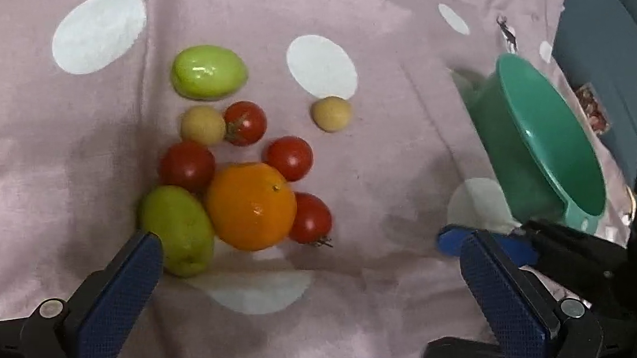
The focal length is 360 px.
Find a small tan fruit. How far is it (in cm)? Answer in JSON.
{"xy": [331, 113], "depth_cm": 25.1}
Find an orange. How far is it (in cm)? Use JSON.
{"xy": [251, 204], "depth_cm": 15.9}
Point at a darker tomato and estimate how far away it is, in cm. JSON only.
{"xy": [244, 118], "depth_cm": 20.8}
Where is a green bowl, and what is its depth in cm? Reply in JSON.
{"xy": [559, 197], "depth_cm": 24.4}
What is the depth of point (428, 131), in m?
0.300
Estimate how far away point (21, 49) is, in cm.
16.8
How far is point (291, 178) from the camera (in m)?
0.212
